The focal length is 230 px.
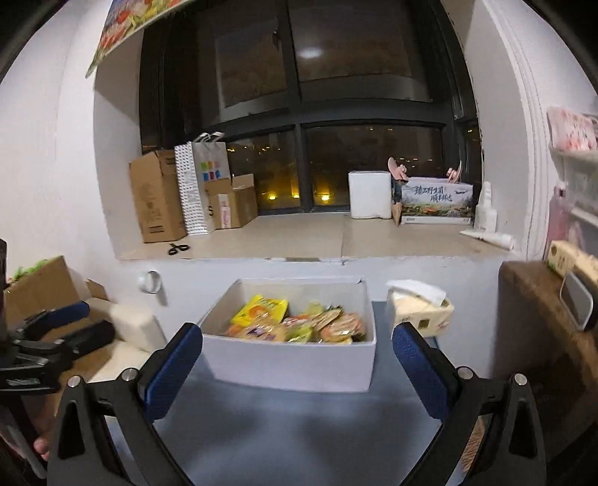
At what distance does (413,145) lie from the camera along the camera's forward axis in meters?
0.851

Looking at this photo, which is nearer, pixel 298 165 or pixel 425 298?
pixel 425 298

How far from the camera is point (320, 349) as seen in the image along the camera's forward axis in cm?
29.7

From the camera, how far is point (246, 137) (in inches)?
39.77

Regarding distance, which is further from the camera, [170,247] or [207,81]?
[207,81]

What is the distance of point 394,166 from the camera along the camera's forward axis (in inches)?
33.72

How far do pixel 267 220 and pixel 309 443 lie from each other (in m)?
0.881

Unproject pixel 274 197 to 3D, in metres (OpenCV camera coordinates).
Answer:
(-0.099, -0.301, 1.110)

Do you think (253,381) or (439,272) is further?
(439,272)

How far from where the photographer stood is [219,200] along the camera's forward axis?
902 millimetres

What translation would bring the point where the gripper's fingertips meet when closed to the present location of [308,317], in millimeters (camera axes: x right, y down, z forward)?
(27, 87, 344)

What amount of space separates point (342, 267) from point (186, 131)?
3.842ft

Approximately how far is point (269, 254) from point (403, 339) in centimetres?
53.7

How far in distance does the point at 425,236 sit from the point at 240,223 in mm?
706

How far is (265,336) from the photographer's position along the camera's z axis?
36.7 cm

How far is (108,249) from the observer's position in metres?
0.759

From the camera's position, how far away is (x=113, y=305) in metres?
0.865

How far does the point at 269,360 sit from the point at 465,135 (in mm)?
1117

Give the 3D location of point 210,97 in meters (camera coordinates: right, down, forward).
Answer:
(-0.464, -0.885, 0.970)

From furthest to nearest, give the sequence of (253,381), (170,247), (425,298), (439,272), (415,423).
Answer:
(170,247)
(439,272)
(425,298)
(253,381)
(415,423)

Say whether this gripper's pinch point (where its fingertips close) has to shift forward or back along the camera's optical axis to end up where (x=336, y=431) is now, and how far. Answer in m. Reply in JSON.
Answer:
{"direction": "forward", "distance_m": 0.138}

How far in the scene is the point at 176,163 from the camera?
80.4cm

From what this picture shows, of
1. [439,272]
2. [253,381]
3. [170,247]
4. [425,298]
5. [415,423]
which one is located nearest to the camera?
[415,423]

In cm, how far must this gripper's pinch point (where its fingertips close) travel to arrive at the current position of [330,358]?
20.8

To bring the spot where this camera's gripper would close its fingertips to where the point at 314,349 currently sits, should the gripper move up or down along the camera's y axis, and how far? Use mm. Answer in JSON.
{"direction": "down", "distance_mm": 88}

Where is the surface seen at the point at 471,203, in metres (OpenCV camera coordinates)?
(0.663, -0.209, 0.659)

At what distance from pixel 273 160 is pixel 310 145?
19.2cm
